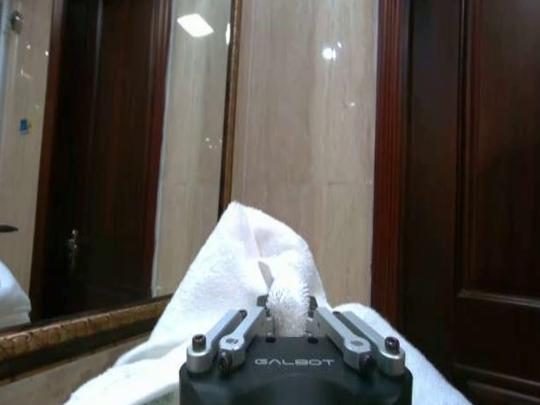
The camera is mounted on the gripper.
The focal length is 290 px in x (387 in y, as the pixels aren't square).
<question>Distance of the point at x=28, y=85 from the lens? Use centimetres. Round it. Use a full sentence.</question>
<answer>In this image, the depth of the point at x=28, y=85 is roughly 144cm.</answer>
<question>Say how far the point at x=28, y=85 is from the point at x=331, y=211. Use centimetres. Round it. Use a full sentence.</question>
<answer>Taking depth into account, the point at x=28, y=85 and the point at x=331, y=211 are 158cm apart.</answer>
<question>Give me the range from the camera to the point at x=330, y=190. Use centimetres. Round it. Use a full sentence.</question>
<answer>Along the camera's viewing axis, the point at x=330, y=190 is 78cm out.</answer>
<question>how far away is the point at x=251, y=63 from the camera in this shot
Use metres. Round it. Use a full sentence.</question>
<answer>From where the picture was taken, the point at x=251, y=63 is about 0.94m away.</answer>
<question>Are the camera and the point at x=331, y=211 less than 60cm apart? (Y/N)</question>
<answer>N</answer>
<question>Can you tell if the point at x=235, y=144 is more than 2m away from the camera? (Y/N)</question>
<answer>N</answer>
